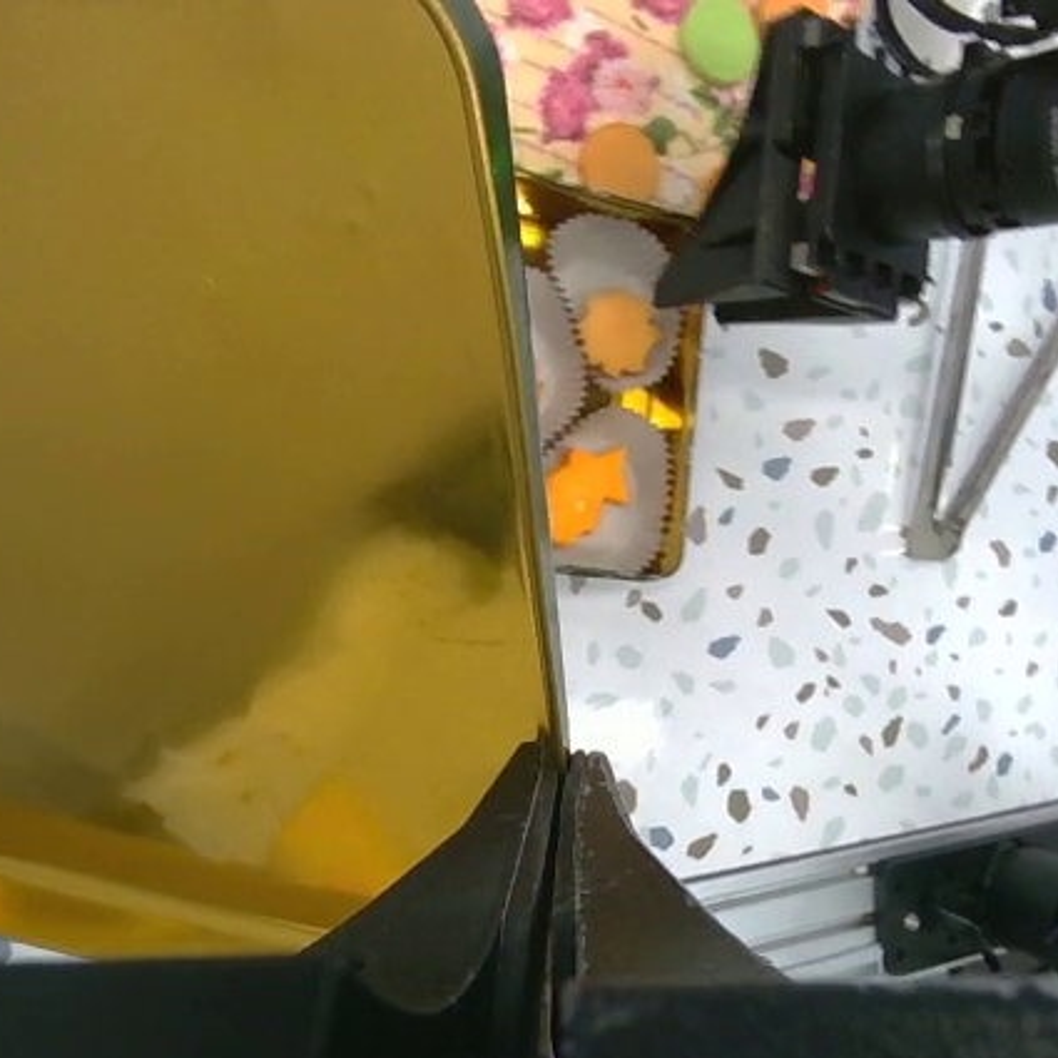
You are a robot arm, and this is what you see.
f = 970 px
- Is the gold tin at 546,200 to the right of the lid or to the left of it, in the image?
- right
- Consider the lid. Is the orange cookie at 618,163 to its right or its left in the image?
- right
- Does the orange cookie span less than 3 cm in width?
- no
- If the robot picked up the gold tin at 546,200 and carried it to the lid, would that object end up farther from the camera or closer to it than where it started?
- closer
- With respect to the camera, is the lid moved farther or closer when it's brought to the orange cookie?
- farther
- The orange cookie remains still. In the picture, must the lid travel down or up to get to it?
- up
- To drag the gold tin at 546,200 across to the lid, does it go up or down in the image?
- down
